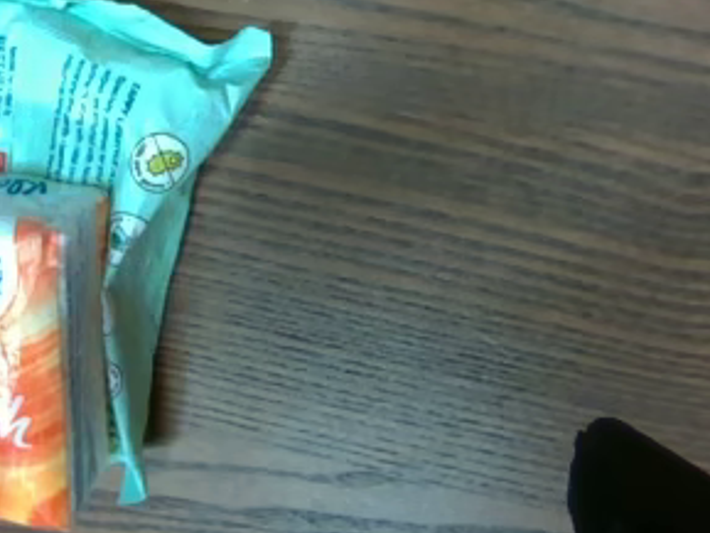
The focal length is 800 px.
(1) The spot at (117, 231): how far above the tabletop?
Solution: ~0.032 meters
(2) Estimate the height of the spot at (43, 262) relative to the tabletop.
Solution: ~0.052 meters
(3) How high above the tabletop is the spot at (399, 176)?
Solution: ~0.000 meters
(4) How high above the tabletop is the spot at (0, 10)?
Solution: ~0.025 meters
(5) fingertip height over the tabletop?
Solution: ~0.103 meters
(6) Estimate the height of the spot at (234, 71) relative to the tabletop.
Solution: ~0.019 meters
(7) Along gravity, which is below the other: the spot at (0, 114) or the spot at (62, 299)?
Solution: the spot at (0, 114)
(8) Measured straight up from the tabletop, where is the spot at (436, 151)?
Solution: ~0.000 meters
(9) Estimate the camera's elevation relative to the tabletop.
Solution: ~0.186 meters
